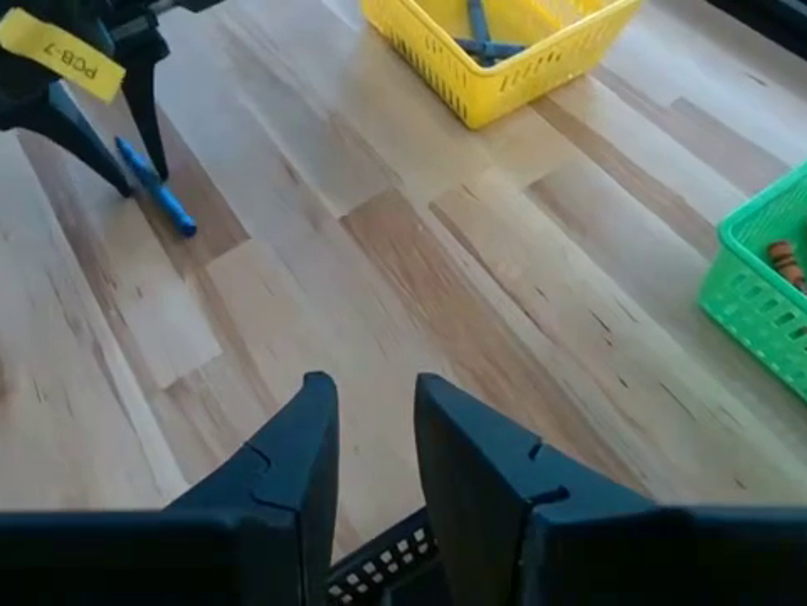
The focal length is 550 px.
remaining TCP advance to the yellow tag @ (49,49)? ~13.6 cm.
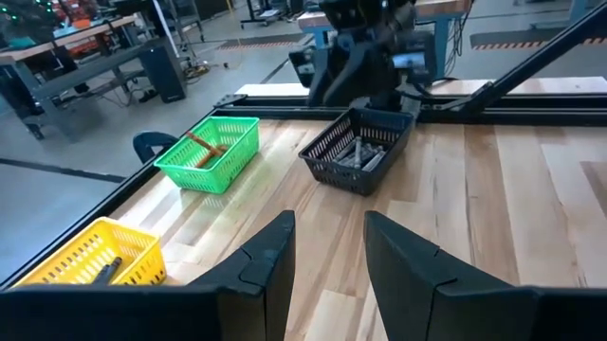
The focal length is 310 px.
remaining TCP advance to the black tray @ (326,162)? ~28.2 cm.
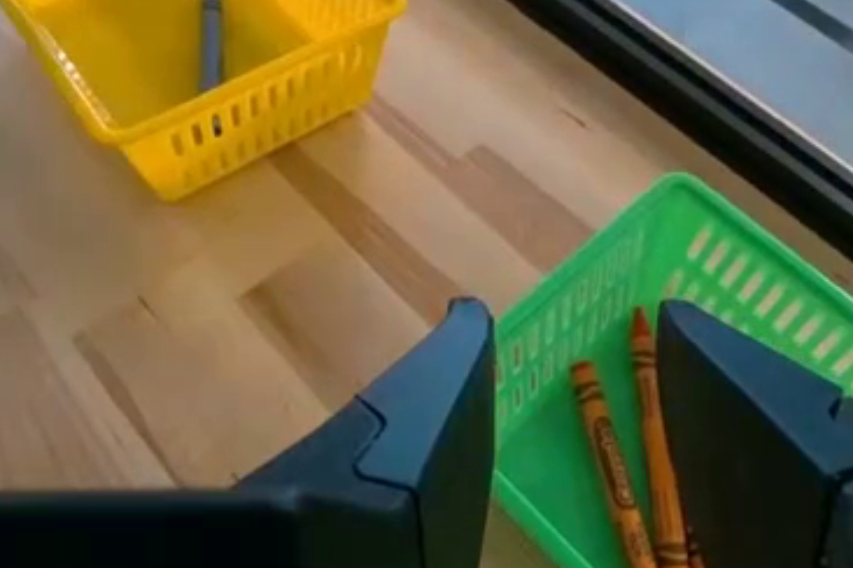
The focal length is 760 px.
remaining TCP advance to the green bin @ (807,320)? ~10.7 cm.
